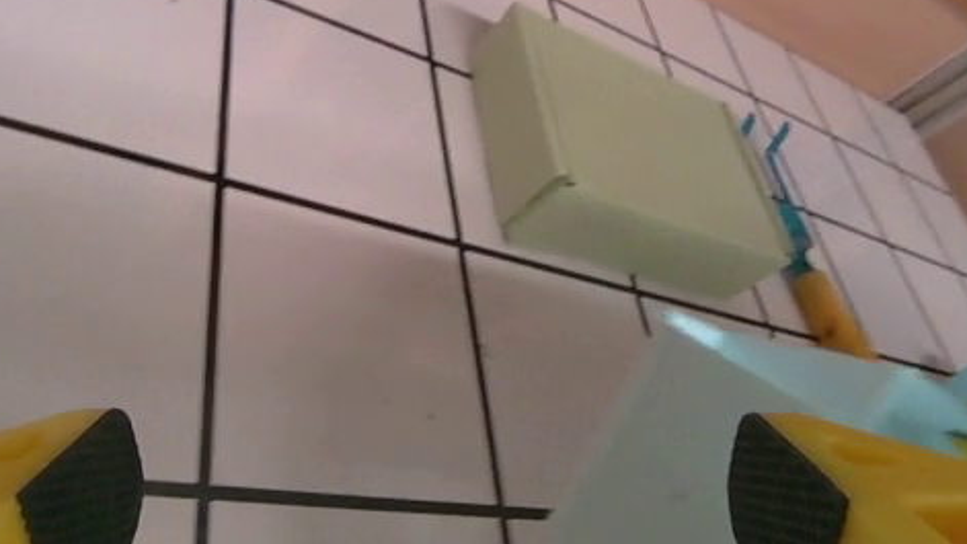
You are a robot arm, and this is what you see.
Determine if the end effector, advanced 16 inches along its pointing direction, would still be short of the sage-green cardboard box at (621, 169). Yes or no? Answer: no
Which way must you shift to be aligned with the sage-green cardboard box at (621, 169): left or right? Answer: Right for the sage-green cardboard box at (621, 169).
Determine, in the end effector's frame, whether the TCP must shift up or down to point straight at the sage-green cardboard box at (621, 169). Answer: It's down.
